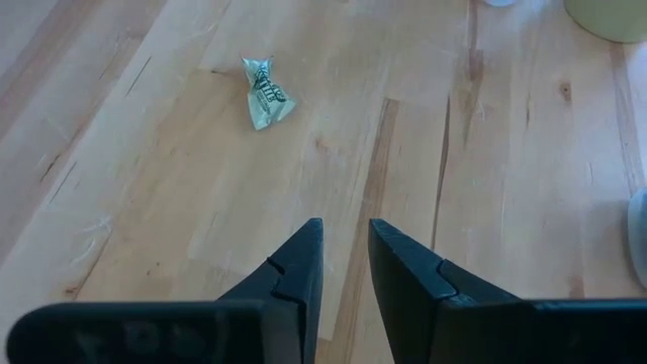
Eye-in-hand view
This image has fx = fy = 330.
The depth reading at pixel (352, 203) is 0.19 meters.
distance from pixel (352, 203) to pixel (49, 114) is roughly 0.20 meters
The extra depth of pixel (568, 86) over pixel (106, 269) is 0.07 meters.
